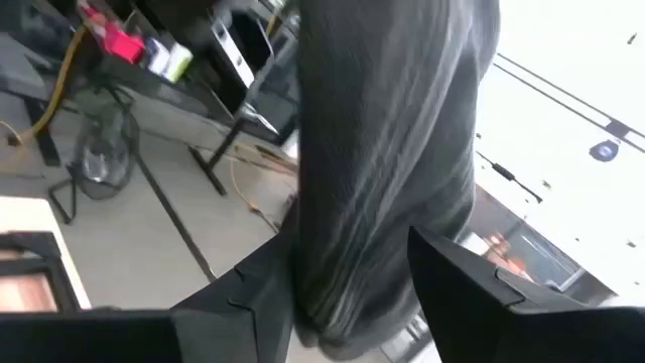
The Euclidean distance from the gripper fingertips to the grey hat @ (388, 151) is 0.033 m.
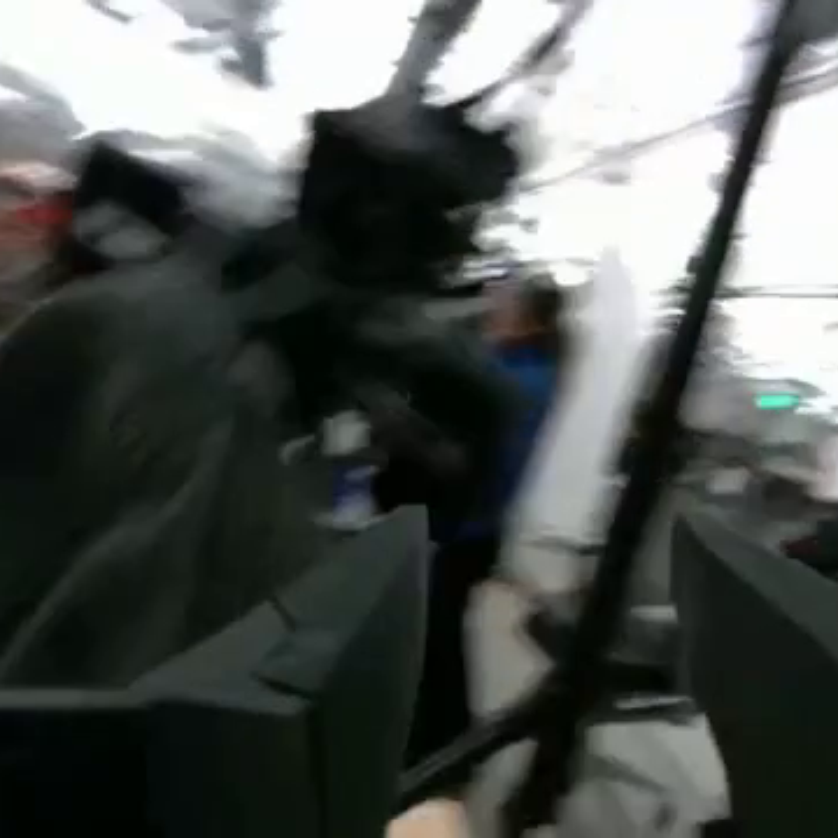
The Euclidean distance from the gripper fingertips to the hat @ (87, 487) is 0.129 m.
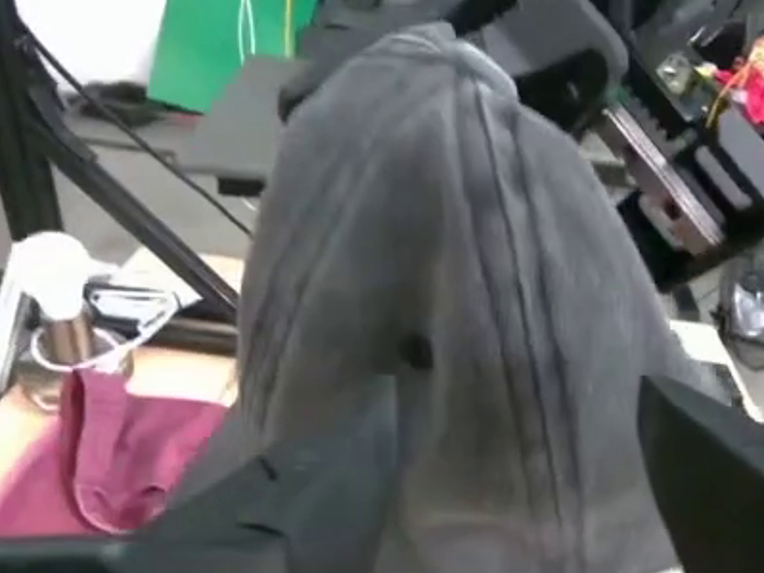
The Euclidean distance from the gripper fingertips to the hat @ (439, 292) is 0.025 m.
